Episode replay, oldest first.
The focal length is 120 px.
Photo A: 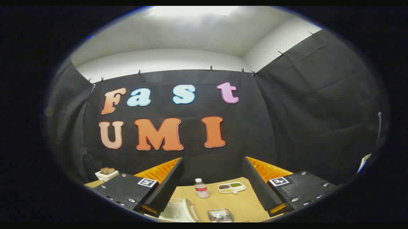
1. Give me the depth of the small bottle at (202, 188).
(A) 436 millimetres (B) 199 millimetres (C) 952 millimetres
A
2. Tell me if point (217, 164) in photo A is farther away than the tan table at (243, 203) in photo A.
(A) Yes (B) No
A
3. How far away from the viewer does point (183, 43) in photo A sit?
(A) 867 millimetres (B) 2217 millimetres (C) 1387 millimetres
C
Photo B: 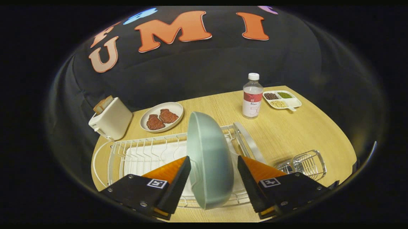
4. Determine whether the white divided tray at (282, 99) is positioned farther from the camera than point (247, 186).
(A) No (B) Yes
B
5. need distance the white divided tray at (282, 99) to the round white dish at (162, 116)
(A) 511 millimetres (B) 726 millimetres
A
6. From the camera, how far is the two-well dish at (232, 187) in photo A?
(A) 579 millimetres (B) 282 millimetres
A
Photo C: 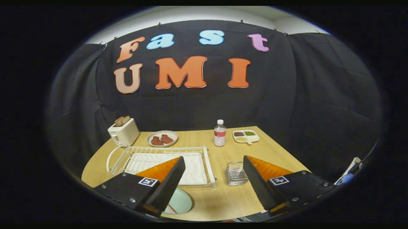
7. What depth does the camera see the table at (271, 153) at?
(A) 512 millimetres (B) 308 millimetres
A
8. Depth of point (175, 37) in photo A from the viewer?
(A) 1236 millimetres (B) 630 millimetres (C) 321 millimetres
A
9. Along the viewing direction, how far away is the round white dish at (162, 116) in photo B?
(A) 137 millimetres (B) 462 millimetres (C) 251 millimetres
B
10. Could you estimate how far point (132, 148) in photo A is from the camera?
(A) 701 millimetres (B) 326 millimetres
A
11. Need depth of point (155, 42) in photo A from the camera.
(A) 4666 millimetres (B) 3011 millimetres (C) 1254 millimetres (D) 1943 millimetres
C
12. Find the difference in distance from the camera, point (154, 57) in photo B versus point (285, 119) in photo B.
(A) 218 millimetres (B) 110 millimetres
B
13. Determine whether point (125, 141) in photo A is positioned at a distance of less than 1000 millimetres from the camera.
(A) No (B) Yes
B
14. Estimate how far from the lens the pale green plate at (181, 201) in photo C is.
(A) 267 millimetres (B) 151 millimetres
A
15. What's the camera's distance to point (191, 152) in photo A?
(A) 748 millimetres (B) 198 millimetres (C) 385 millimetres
A
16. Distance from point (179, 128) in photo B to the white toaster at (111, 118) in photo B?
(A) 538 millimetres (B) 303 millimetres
B
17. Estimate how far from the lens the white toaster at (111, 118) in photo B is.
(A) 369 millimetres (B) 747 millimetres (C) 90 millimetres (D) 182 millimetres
A
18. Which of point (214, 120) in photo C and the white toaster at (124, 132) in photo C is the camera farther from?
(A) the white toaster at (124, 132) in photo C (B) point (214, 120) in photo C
B
